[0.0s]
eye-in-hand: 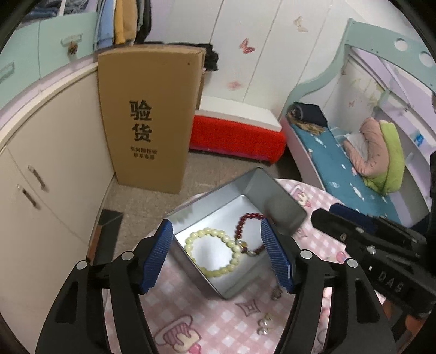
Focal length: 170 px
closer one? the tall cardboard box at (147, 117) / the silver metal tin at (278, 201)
The silver metal tin
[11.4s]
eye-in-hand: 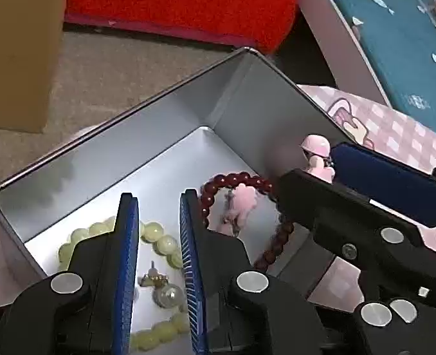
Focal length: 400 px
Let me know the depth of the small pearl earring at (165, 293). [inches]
About 7.0 inches
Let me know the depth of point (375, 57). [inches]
About 38.9 inches
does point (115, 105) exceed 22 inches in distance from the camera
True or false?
True
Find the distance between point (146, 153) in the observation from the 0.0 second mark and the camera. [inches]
About 32.7 inches
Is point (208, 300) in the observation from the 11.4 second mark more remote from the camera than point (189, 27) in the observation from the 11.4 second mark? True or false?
False
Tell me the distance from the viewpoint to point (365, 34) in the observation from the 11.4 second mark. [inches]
About 40.5 inches
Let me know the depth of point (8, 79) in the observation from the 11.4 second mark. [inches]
About 31.4 inches
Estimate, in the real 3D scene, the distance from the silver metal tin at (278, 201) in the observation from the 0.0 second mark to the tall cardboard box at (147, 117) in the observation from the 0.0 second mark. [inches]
About 26.5 inches
